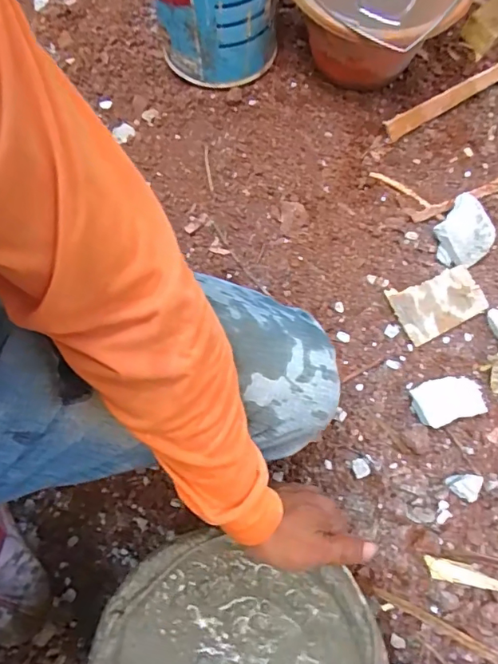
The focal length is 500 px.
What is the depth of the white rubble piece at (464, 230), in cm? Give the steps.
Endpoints: (465, 192), (466, 267)
Physical span ≈ 10.3 cm
Apparent span = sqrt((466 - 465)^2 + (267 - 192)^2) = 75 px
Distance = focal length * physical span / apparent span = 500 * 10.3 / 75 = 68.7 cm
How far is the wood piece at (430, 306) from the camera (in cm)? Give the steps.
Endpoints: (398, 321), (475, 281)
Physical span ≈ 11.3 cm
Apparent span = sqrt((475 - 398)^2 + (321 - 281)^2) = 87 px
Distance = focal length * physical span / apparent span = 500 * 11.3 / 87 = 64.9 cm
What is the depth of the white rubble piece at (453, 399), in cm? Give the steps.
Endpoints: (413, 409), (481, 388)
Physical span ≈ 8.7 cm
Apparent span = sqrt((481 - 413)^2 + (409 - 388)^2) = 71 px
Distance = focal length * physical span / apparent span = 500 * 8.7 / 71 = 61.3 cm
